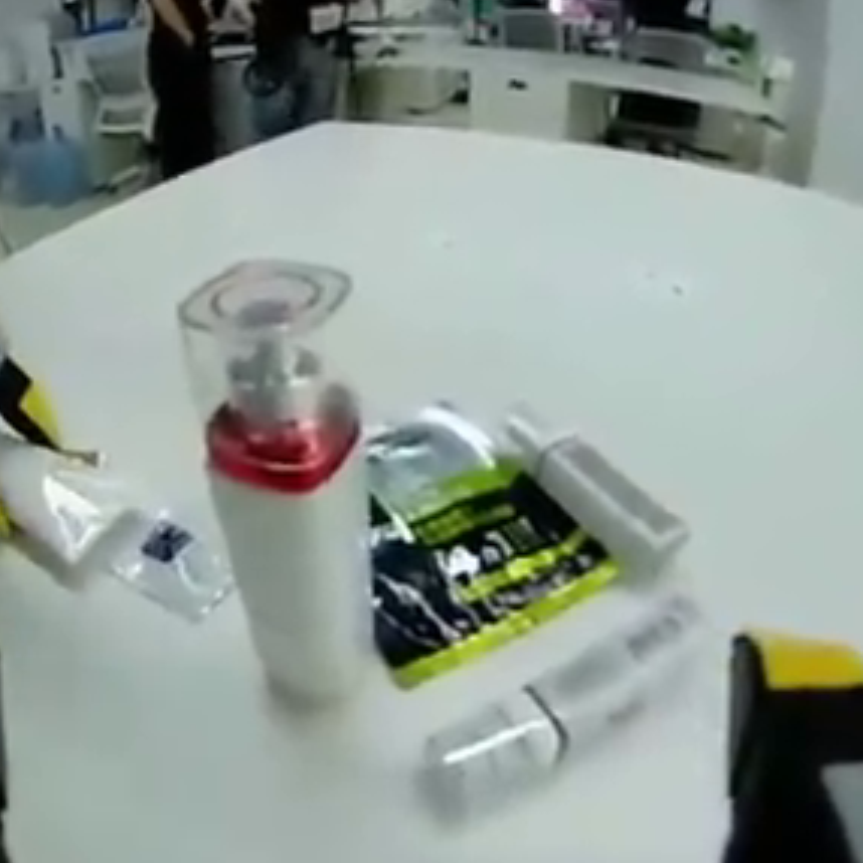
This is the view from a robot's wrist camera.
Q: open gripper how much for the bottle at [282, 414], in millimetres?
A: 42 mm
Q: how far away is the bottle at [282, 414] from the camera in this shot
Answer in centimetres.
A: 16.3 cm
